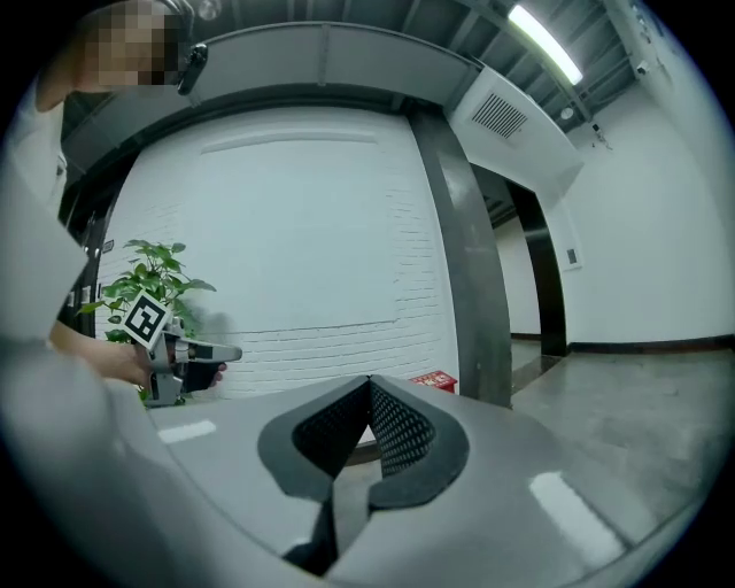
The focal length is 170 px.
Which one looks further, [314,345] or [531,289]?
[531,289]

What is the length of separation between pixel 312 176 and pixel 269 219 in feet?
1.618

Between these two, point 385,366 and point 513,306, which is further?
point 513,306

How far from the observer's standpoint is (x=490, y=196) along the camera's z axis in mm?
2024

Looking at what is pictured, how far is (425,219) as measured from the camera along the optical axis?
1.334 meters

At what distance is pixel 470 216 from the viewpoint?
1.163m

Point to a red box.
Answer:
(435, 381)

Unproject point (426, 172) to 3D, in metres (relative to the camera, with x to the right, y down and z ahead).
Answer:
(0.520, -1.069, 1.351)

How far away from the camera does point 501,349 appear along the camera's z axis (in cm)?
104.9

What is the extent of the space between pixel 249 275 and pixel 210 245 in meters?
0.418

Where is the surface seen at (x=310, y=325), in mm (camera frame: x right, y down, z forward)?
(-369, 219, 1054)

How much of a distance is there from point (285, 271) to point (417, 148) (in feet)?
5.735

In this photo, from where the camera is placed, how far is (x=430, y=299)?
1242mm

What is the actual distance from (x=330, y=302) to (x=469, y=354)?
1026 millimetres

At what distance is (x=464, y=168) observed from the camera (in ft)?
4.092

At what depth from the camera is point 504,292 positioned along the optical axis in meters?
1.122

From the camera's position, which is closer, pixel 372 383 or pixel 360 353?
pixel 372 383

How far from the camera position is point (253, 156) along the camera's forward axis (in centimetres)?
111.0
